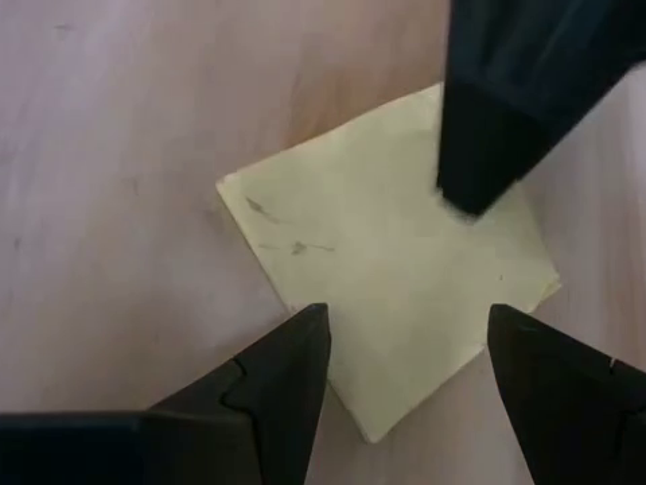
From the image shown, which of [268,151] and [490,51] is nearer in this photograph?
[490,51]

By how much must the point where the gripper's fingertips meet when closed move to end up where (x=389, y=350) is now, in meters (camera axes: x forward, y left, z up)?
(0.002, 0.005, -0.007)

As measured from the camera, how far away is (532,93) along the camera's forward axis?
0.263 feet

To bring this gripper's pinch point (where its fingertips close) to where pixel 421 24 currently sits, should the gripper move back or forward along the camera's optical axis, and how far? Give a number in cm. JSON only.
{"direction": "forward", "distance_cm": 3.2}

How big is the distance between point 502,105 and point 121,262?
0.274ft

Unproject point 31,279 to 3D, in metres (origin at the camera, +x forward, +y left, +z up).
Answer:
(0.087, 0.054, -0.007)

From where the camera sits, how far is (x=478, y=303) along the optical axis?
12.1cm

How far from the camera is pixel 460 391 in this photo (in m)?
0.118

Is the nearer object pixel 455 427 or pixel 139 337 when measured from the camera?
pixel 139 337

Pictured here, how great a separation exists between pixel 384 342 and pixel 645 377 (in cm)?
5.9

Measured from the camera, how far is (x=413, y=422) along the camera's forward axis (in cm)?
11.1

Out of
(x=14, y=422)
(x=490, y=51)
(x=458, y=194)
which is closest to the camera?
(x=14, y=422)

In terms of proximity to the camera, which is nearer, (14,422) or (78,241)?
(14,422)

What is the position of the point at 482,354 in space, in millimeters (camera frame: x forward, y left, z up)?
(123, -47, -33)

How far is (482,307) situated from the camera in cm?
12.1

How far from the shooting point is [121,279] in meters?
0.093

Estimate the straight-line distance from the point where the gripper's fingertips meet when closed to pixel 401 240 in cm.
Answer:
2.2

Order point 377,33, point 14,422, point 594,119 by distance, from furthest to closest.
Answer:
point 594,119 > point 377,33 > point 14,422

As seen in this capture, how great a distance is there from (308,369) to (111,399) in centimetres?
3.9

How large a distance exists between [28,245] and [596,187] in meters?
0.180

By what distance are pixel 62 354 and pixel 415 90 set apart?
11.3cm

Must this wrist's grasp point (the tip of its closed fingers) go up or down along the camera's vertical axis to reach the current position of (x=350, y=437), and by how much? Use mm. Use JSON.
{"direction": "down", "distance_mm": 27}

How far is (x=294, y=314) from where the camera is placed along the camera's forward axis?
0.339ft

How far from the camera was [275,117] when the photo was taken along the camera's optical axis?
0.113m

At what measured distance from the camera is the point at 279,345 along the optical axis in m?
0.081

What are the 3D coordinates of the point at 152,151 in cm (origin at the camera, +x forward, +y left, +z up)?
(10.0, 3.7, 2.0)

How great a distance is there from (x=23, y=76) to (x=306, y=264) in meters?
0.069
